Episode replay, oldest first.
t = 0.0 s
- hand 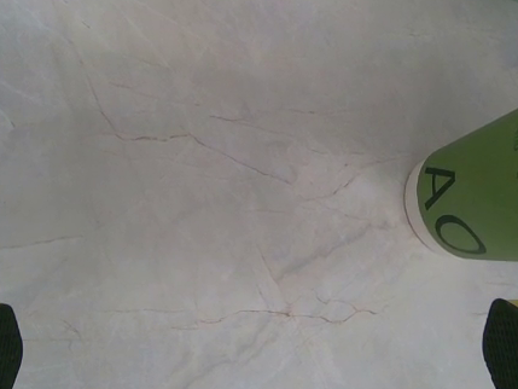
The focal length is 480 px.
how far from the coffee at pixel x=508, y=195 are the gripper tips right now 6.0 inches
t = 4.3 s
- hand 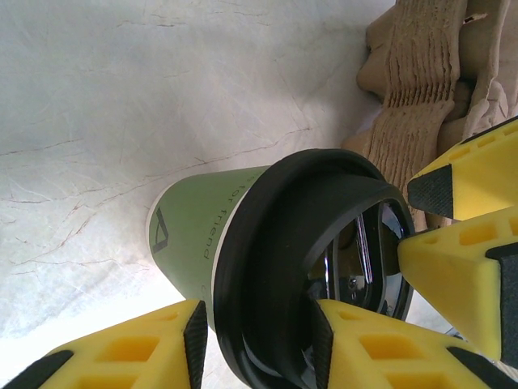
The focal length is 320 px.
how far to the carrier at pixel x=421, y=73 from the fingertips 8.3 inches
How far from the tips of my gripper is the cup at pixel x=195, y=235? 1.5 inches
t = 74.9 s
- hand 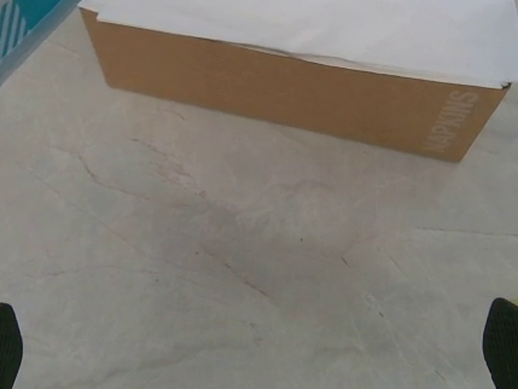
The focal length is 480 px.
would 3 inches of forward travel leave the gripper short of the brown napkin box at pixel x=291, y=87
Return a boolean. true
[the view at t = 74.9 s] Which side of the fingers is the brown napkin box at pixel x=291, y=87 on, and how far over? 0.8 inches right
